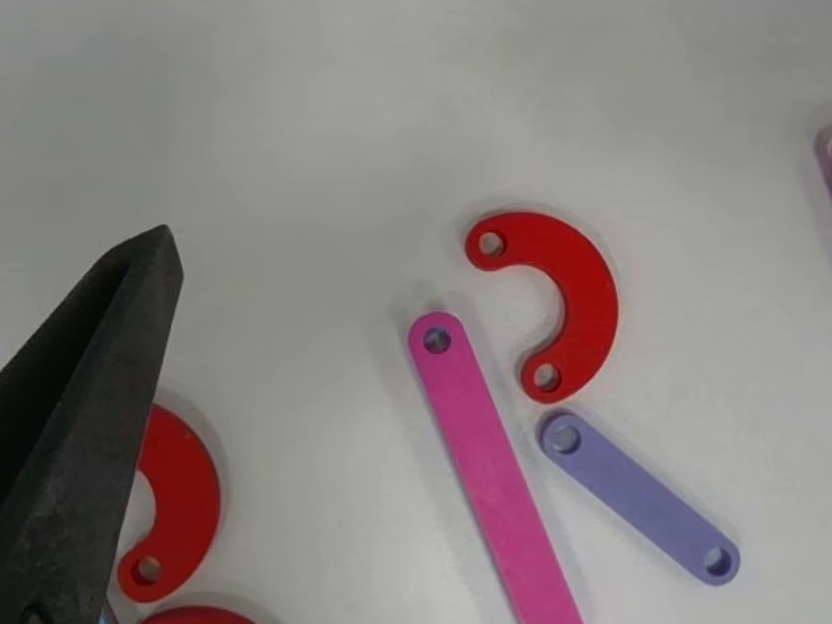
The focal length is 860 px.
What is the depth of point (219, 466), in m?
0.294
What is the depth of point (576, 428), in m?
0.304
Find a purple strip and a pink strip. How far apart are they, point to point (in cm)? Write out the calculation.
Purple strip: at (640, 499), depth ≈ 30.6 cm
Pink strip: at (497, 492), depth ≈ 29.3 cm
Gap across the image ≈ 5.2 cm
Depth gap = 30.6 − 29.3 = 1.3 cm
Straight-line distance = √(gap across the image² + depth gap²) = √(5.2² + 1.3²) = 5.4 cm
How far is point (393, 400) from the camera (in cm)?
30.2
